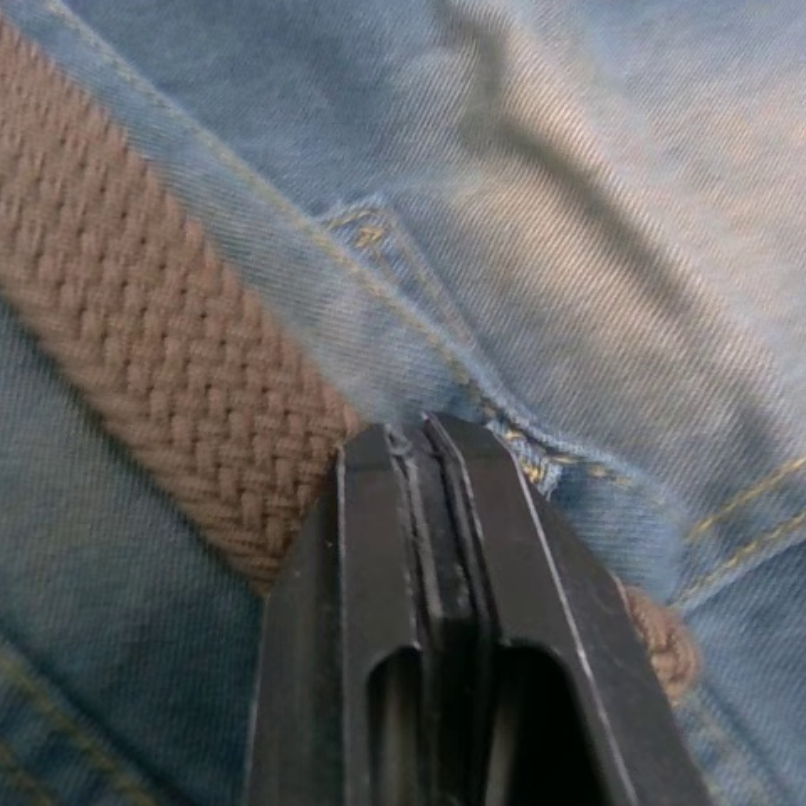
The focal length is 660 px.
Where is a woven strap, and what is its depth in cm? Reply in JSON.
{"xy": [192, 376], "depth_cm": 8.9}
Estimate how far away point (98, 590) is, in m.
0.086
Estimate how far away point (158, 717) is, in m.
0.083
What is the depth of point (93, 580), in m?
0.086
